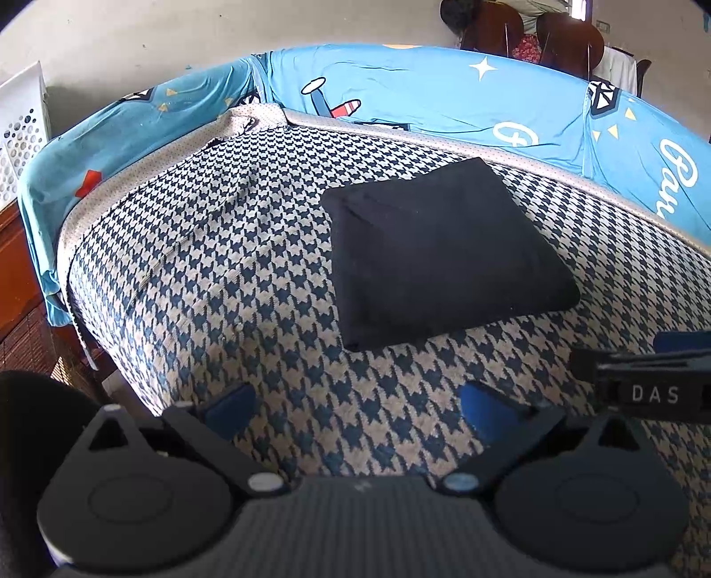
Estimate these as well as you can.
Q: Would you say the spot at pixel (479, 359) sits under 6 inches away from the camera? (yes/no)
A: no
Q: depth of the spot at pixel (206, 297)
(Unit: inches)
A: 11.3 inches
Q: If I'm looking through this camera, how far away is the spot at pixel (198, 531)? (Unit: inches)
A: 1.7 inches
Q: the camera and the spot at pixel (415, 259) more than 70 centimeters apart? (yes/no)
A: no
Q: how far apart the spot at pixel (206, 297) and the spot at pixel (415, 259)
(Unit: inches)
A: 7.7 inches
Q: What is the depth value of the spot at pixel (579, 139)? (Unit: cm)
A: 39.0 centimeters
